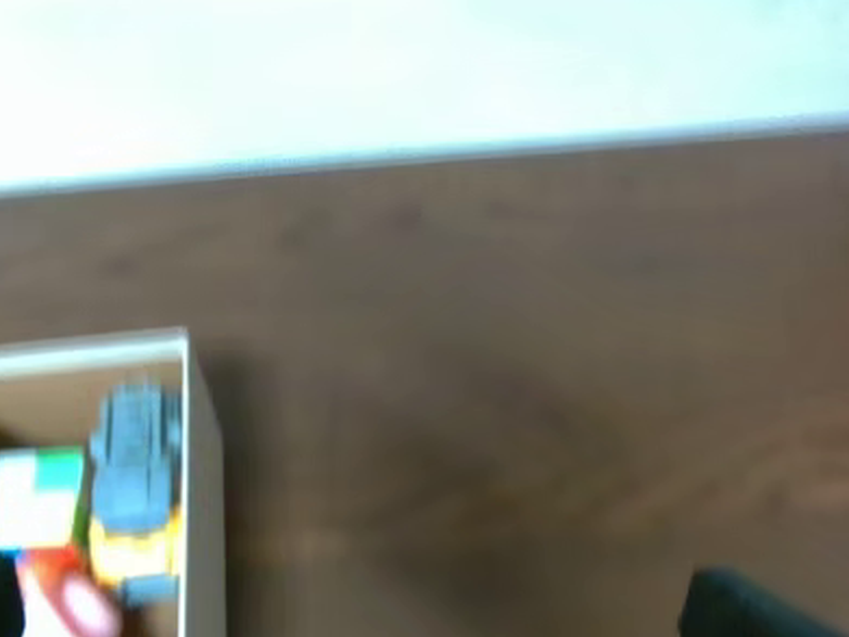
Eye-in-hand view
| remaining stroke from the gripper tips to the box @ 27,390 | 26 centimeters |
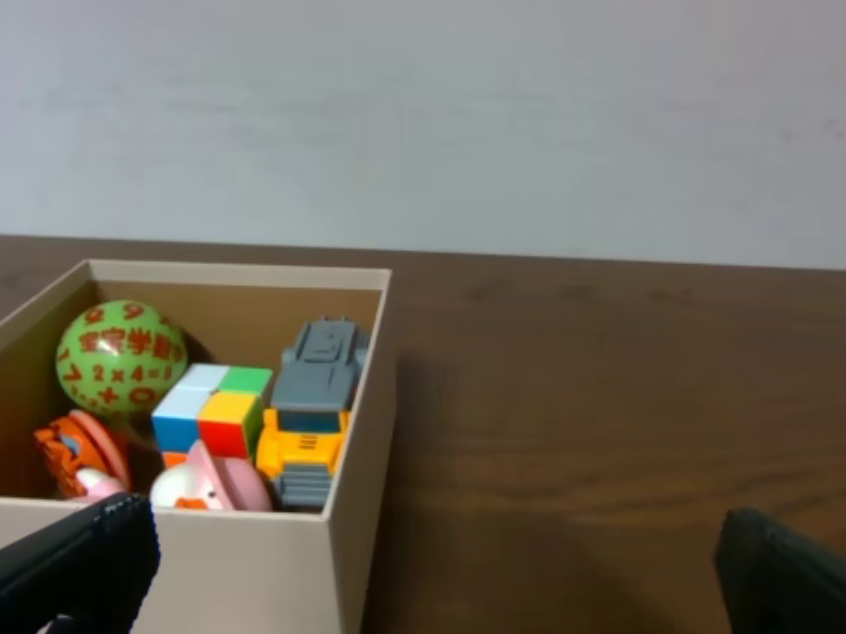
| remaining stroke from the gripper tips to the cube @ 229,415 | 18 centimeters |
